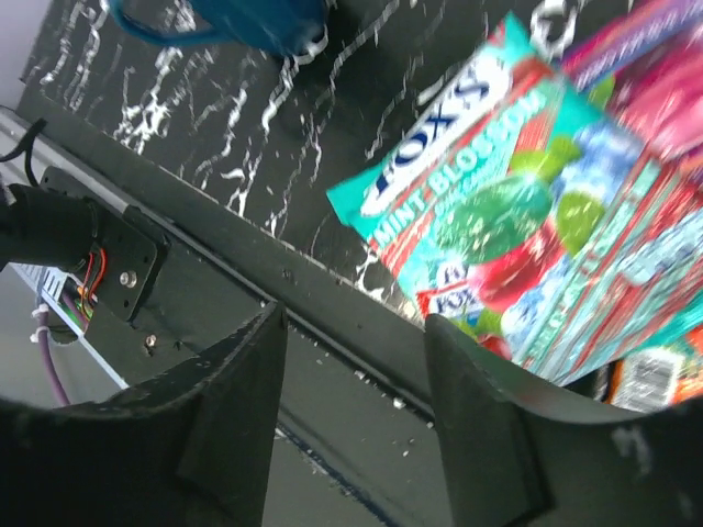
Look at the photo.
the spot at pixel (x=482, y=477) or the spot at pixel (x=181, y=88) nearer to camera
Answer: The spot at pixel (x=482, y=477).
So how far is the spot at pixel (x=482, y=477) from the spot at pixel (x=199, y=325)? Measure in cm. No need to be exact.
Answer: Approximately 27 centimetres.
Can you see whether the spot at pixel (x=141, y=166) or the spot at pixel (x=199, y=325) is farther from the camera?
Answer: The spot at pixel (x=141, y=166).
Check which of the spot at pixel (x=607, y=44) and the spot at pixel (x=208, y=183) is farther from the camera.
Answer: The spot at pixel (x=208, y=183).
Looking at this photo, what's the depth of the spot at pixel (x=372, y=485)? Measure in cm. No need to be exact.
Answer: Approximately 24 centimetres.
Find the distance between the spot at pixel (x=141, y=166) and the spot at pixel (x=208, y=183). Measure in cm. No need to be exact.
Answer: Approximately 9 centimetres.
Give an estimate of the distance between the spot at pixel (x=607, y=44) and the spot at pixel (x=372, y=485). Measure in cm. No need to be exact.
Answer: Approximately 25 centimetres.
